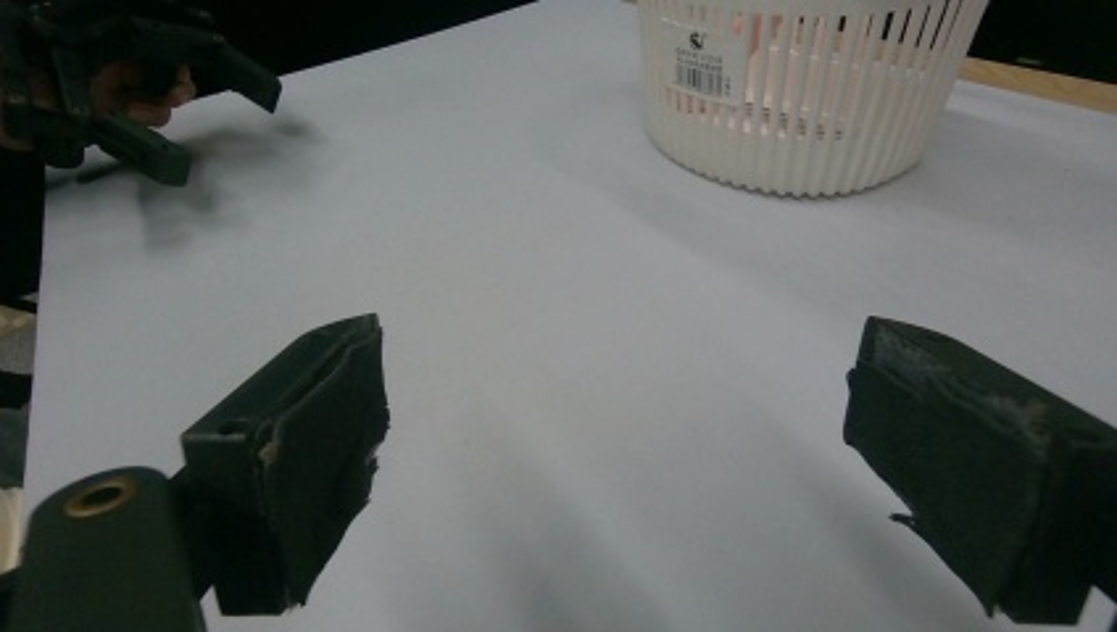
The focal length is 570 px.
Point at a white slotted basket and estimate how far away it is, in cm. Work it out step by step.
Pixel: (796, 85)
Edge pixels: (646, 98), (944, 98)
Span in the image = 944 − 646 = 298 px
Physical span ≈ 13.4 cm
Distance = focal length × physical span ÷ span in the image = 570 × 13.4 ÷ 298 = 25.6 cm
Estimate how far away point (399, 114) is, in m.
0.408
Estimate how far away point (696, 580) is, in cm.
14.8
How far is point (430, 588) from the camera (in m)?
0.154
